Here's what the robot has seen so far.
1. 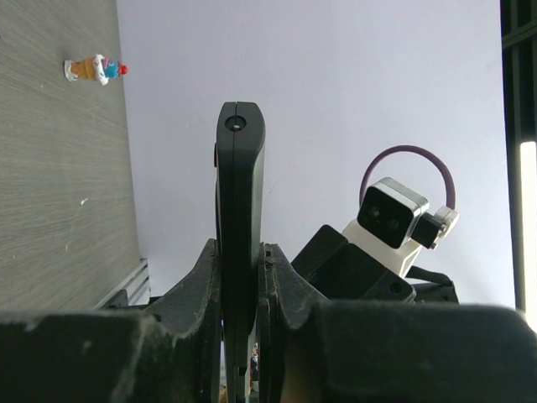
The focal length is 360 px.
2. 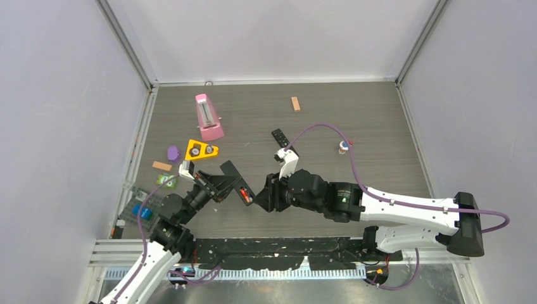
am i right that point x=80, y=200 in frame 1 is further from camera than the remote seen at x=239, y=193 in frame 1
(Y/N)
Y
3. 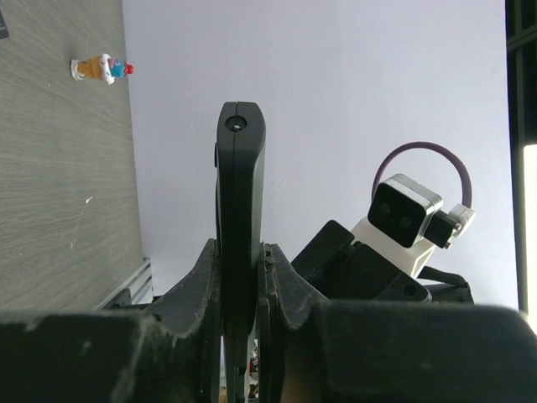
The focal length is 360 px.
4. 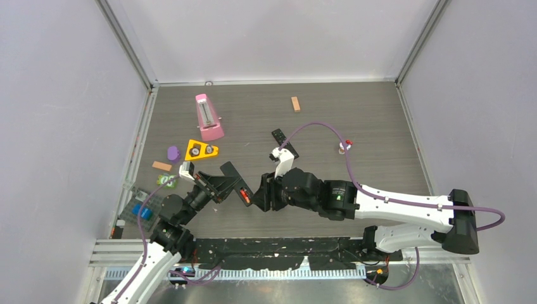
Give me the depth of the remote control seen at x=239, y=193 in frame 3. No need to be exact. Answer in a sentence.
The camera sees the remote control seen at x=239, y=193 in frame 3 at a depth of 4 in.
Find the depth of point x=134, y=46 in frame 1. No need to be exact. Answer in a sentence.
The range from the camera to point x=134, y=46 in frame 1 is 32 in.
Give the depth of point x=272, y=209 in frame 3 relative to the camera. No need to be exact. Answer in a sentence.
Relative to the camera, point x=272, y=209 in frame 3 sits at a depth of 34 in.
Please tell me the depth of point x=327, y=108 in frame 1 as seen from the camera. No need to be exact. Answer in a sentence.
The z-distance from the camera to point x=327, y=108 in frame 1 is 34 in.
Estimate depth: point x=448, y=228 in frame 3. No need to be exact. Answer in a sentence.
The estimated depth of point x=448, y=228 in frame 3 from the camera is 10 in.
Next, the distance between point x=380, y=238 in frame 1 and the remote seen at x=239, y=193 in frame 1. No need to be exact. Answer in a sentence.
The distance of point x=380, y=238 in frame 1 from the remote seen at x=239, y=193 in frame 1 is about 8 in.
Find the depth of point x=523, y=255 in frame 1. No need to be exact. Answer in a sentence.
The distance from the camera to point x=523, y=255 in frame 1 comes out to 97 in.
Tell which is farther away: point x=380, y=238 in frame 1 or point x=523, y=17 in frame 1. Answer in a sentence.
Ranking point x=380, y=238 in frame 1 and point x=523, y=17 in frame 1 by depth, the farther comes out as point x=523, y=17 in frame 1.
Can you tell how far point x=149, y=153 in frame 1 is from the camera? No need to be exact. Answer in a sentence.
The distance from the camera to point x=149, y=153 in frame 1 comes out to 32 in.
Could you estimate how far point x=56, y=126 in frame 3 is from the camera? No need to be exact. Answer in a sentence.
Relative to the camera, point x=56, y=126 in frame 3 sits at a depth of 17 in.
